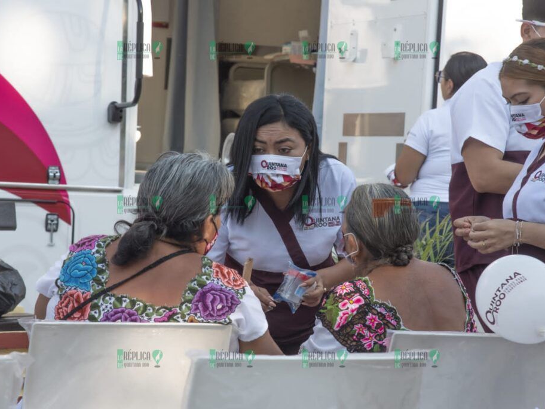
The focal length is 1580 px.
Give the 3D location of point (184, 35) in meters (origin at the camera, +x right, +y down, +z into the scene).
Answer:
(-0.74, -1.42, 13.33)

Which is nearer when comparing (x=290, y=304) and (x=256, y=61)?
(x=290, y=304)

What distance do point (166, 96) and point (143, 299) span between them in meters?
9.55

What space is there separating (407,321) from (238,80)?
9.97 metres

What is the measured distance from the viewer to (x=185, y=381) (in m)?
3.88

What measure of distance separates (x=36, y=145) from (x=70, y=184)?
1.03 ft

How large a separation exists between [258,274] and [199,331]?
194 cm

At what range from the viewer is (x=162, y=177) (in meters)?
4.66

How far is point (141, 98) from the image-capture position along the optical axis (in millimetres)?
13568

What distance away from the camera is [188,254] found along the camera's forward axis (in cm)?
451

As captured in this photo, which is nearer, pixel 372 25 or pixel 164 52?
pixel 372 25

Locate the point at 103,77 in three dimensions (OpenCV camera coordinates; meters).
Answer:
(-0.86, -0.64, 8.04)

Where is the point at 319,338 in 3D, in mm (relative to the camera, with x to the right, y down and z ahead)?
(140, 400, 4746)

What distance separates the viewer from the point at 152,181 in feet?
15.4

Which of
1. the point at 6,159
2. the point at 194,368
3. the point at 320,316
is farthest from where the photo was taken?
the point at 6,159

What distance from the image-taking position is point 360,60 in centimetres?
998

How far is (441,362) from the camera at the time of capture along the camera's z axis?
382 cm

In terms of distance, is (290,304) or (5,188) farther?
(5,188)

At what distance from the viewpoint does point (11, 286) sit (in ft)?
17.6

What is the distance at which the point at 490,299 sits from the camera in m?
3.70

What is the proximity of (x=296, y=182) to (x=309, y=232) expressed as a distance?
193 mm

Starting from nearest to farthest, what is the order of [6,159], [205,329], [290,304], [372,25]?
[205,329] < [290,304] < [6,159] < [372,25]

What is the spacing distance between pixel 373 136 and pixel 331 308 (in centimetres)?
534
